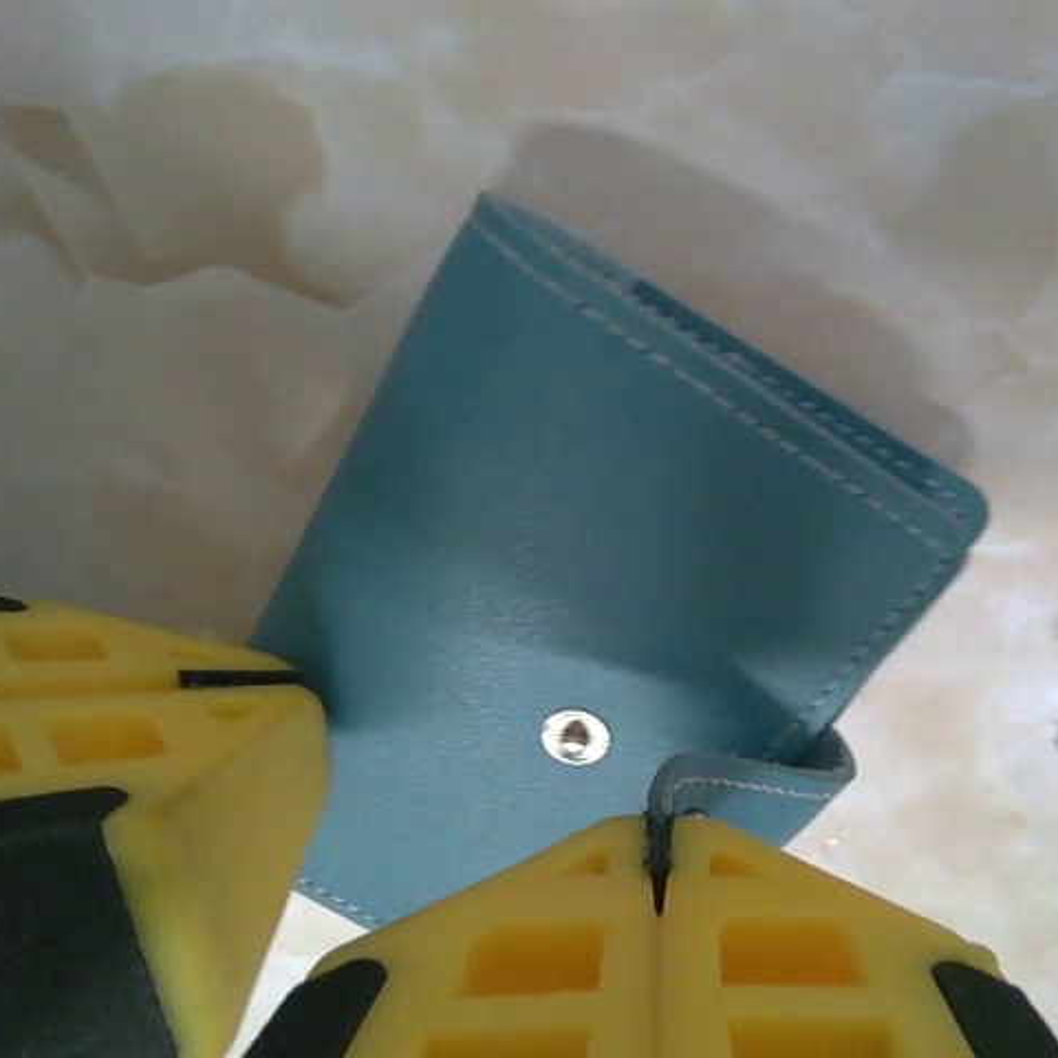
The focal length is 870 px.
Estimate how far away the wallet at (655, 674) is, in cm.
11.8
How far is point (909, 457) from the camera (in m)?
0.107
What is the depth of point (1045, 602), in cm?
13.8
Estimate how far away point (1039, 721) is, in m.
0.147
